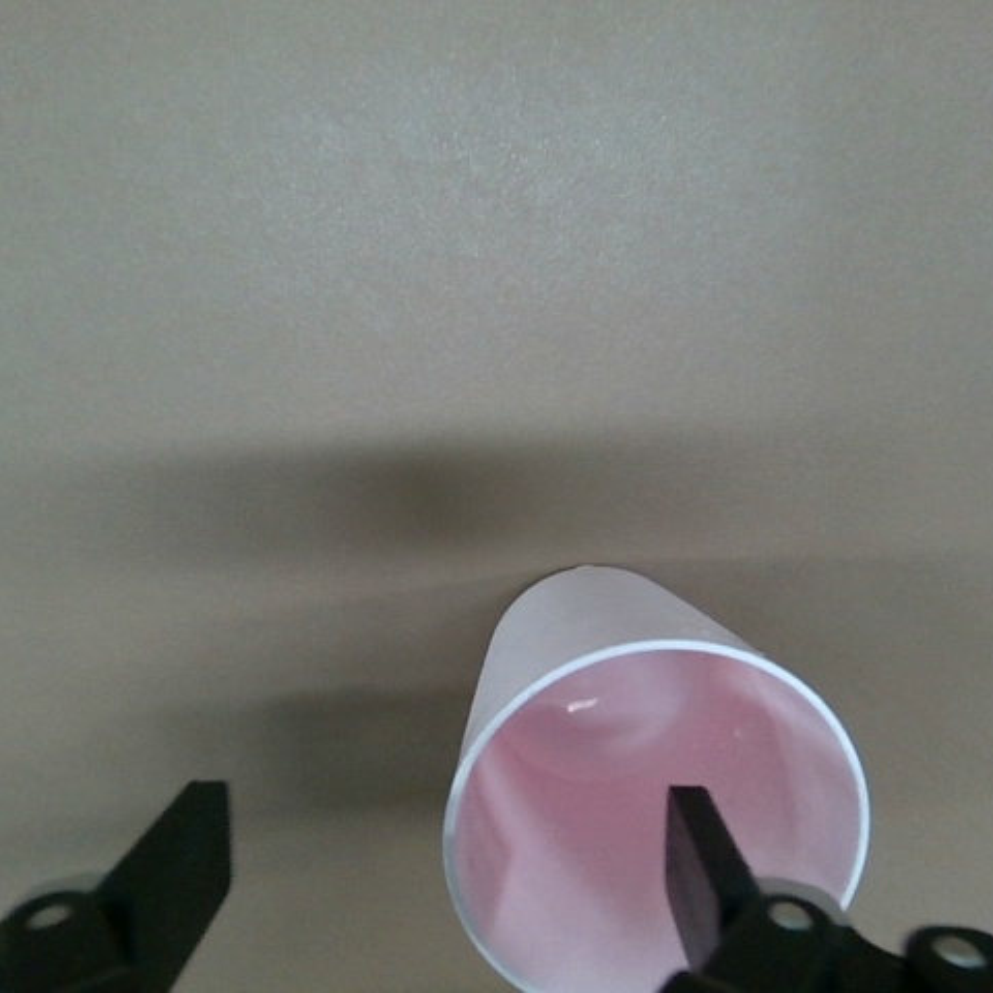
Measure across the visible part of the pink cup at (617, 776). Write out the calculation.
Real span ≈ 7.1 cm
Edge pixels: (445, 852), (811, 691)
Apparent span = √((811 - 445)² + (852 - 691)²) = 400 px
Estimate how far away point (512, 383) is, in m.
0.203
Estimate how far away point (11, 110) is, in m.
0.182
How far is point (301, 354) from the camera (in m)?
0.198
